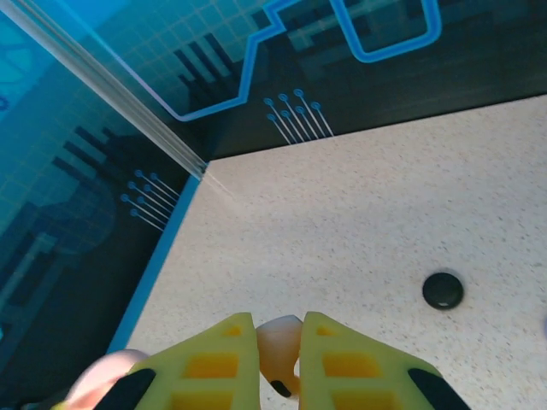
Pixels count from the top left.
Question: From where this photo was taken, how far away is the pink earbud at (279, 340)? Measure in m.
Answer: About 0.089 m.

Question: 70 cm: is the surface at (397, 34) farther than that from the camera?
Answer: No.

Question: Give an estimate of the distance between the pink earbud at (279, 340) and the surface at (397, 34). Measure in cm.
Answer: About 54.2 cm.

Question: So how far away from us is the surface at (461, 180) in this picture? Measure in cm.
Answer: About 50.8 cm.

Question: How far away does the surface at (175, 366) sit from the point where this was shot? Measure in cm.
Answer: About 6.5 cm.

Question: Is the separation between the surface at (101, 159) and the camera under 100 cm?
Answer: Yes.

